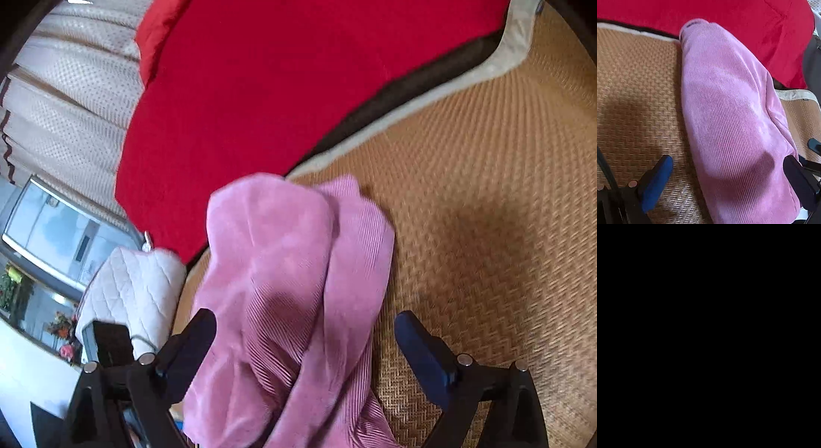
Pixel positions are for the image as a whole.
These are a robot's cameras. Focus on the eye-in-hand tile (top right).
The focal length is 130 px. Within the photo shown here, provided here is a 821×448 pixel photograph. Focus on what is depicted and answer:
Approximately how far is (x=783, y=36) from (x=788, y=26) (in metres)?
0.066

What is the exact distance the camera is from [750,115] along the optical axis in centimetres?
12.7

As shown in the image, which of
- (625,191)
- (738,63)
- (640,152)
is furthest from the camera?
(738,63)

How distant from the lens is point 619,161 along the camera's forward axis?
0.363ft

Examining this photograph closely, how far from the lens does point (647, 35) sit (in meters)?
0.215

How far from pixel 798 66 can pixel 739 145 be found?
718mm

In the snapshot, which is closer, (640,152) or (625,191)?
(625,191)

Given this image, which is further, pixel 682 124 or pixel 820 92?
pixel 820 92

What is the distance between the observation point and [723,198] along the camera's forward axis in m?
0.101

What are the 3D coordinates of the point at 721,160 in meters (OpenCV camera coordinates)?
(0.011, 0.044, 0.112)

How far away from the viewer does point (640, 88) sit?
0.166 meters

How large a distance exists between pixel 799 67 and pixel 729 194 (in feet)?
2.502

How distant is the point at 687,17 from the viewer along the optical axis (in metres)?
0.298

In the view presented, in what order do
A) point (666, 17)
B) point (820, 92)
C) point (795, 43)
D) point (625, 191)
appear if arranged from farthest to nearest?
point (820, 92)
point (795, 43)
point (666, 17)
point (625, 191)

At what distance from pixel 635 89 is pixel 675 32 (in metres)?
0.237

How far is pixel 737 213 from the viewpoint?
90mm

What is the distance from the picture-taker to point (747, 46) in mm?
402

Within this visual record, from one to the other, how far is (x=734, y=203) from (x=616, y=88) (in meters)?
0.193

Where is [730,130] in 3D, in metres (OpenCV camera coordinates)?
(0.020, 0.017, 0.120)

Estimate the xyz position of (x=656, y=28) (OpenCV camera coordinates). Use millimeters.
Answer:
(-149, -227, 283)

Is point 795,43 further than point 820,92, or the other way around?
point 820,92

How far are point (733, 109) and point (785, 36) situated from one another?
1.752 ft

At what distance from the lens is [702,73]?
151 millimetres
